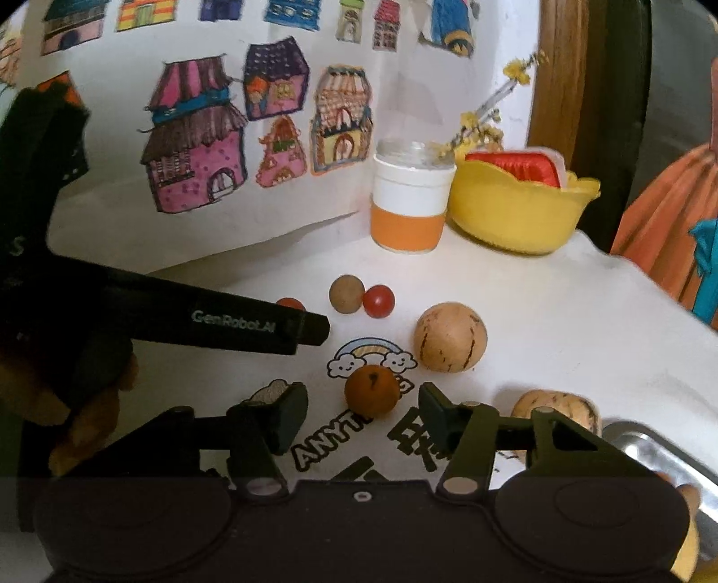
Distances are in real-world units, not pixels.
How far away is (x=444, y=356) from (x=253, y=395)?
0.380 feet

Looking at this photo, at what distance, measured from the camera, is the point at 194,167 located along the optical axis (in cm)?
20.2

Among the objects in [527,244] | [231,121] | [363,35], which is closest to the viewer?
[231,121]

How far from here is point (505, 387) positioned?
0.663ft

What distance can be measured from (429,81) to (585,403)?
373 mm

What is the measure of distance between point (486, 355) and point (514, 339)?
0.113 feet

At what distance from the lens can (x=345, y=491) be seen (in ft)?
0.181

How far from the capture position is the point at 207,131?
0.632 ft

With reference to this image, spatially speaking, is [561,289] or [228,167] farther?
[561,289]

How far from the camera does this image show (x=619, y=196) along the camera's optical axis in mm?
508

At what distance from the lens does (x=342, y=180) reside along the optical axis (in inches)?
12.15

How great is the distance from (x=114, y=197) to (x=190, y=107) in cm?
8.0

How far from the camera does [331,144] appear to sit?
0.275m

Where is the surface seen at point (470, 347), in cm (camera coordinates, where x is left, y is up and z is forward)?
(-6.5, -2.3, 19.5)

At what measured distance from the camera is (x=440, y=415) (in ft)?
0.331

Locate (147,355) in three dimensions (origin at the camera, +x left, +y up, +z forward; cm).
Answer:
(15.0, -3.2, 19.9)

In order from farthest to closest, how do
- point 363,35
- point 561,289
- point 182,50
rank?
point 561,289 > point 363,35 > point 182,50

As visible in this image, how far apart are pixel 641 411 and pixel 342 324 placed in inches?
9.56

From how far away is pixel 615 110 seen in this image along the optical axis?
1.408 feet

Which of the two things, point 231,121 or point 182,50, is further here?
point 231,121

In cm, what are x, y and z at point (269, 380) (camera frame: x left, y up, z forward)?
(5.7, -4.3, 19.7)

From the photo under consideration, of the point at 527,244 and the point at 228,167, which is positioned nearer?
the point at 228,167

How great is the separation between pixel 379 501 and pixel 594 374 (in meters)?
0.238
